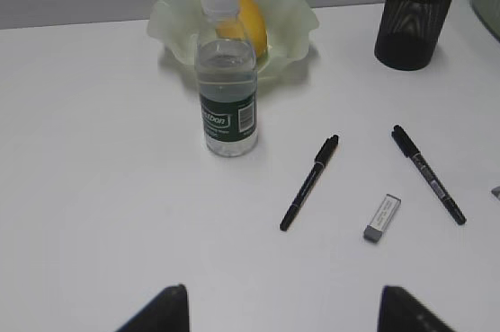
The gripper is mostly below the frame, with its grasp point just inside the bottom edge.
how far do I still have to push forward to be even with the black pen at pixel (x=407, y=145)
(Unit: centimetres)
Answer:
38.0 cm
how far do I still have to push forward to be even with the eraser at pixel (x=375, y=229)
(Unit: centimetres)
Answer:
27.9 cm
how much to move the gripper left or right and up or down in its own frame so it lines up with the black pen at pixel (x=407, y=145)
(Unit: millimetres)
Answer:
Right: 145 mm, down: 48 mm
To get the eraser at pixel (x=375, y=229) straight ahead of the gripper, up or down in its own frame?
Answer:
Down
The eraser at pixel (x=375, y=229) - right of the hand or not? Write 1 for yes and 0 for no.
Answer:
1
